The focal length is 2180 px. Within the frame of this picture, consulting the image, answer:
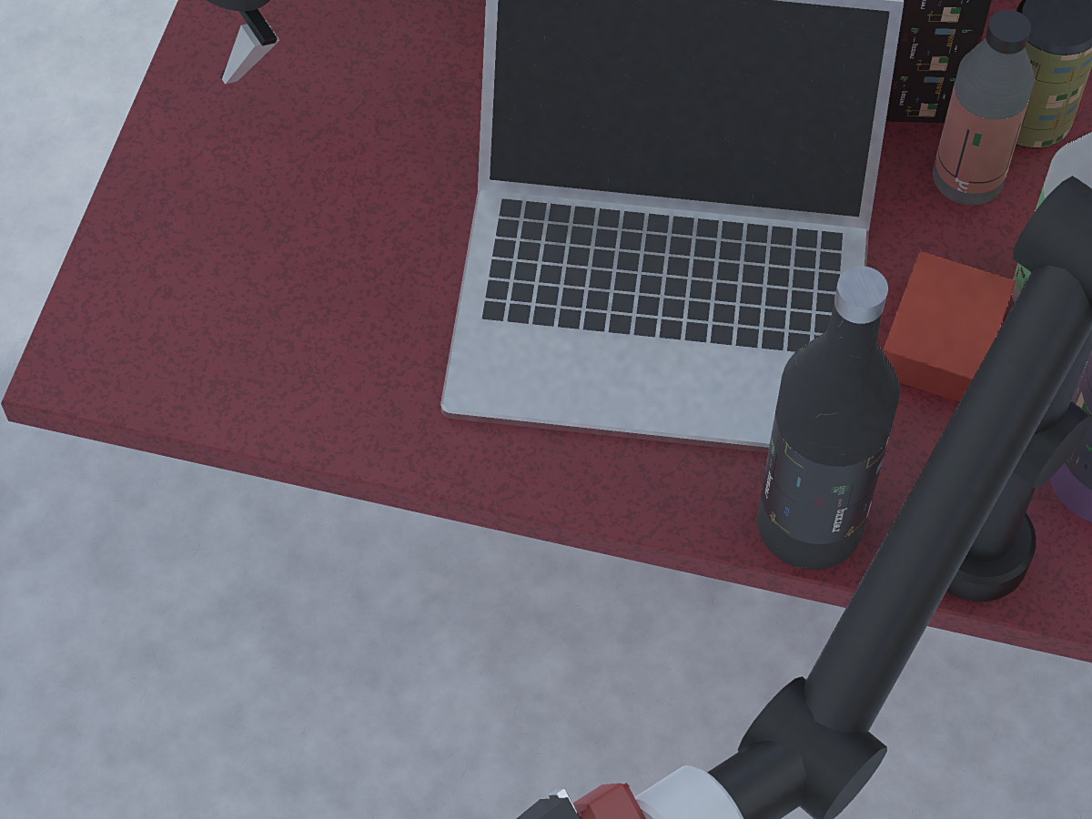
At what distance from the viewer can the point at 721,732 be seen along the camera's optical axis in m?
2.392

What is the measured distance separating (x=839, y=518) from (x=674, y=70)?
37.1cm

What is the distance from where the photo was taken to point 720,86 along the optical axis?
5.316 ft

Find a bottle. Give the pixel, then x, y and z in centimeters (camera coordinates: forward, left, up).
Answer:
(830, 432), at (137.3, -17.9, -1.5)

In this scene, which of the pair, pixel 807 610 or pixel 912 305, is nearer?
pixel 912 305

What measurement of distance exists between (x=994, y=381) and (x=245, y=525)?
4.765ft

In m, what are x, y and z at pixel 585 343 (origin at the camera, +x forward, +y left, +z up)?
(1.616, -0.029, 0.049)

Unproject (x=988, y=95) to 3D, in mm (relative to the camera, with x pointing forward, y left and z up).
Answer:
(1585, -322, 229)

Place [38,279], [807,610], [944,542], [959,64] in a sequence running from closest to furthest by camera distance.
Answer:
[944,542], [959,64], [807,610], [38,279]

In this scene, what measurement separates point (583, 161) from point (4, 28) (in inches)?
58.31

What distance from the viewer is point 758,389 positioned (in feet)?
5.237

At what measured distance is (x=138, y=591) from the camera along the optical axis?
97.62 inches

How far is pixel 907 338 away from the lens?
5.217 feet

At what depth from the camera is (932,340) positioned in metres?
1.589

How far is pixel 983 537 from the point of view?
1.470 metres

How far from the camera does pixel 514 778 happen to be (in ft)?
7.760

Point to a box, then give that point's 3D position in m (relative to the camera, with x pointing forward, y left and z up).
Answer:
(945, 325), at (1.596, -0.293, 0.062)

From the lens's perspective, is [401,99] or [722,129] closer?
[722,129]

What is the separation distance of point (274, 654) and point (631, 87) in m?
1.029
